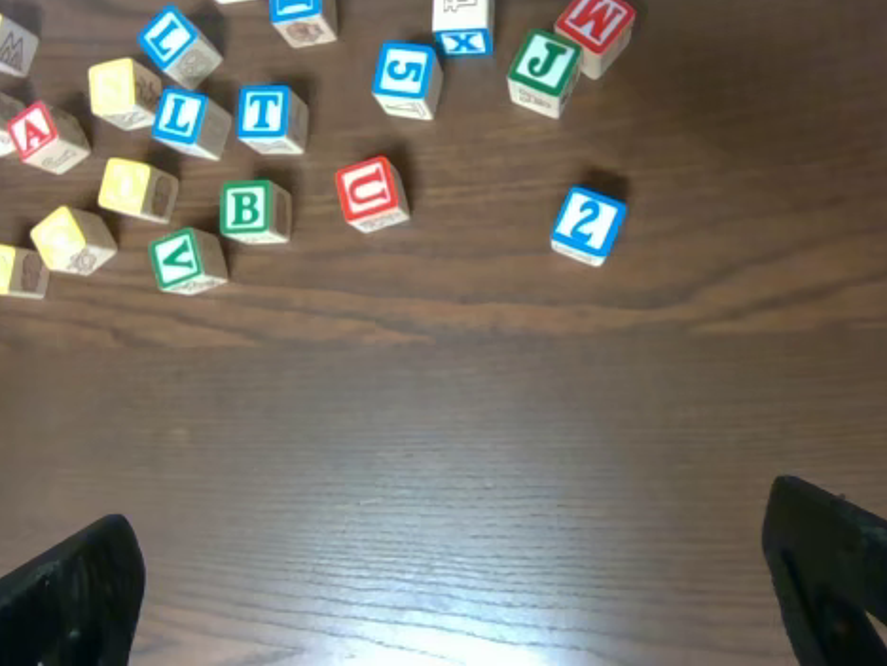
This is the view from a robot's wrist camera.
Operator: How far is the yellow cube at (71, 238) from where the picture was taken?
Options: 76.4 centimetres | 36.8 centimetres
Robot: 36.8 centimetres
Operator: the yellow cube at (71, 238) how wide
Options: 2.7 centimetres | 5.9 centimetres | 4.0 centimetres
Robot: 4.0 centimetres
